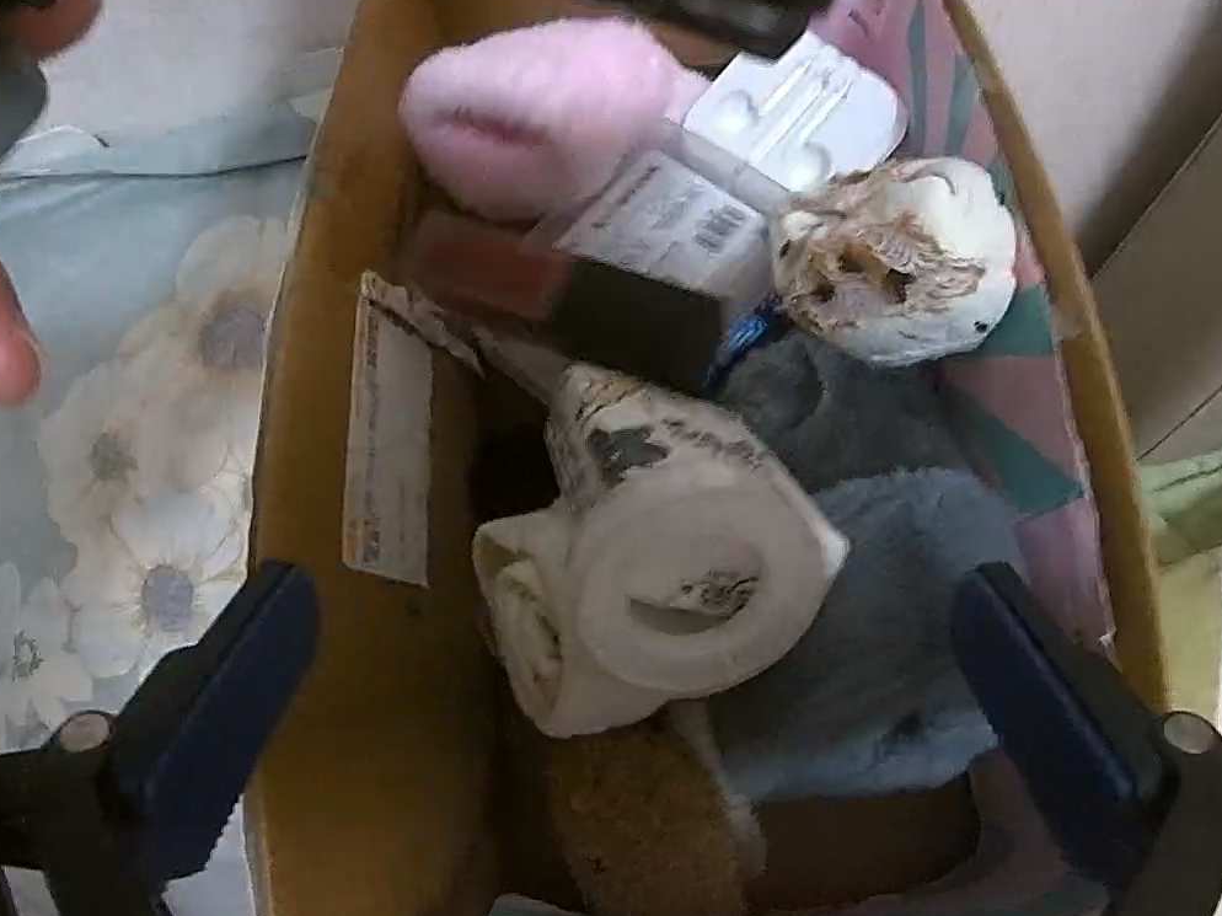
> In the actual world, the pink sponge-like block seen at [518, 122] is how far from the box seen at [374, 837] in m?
0.172
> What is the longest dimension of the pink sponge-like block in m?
0.076
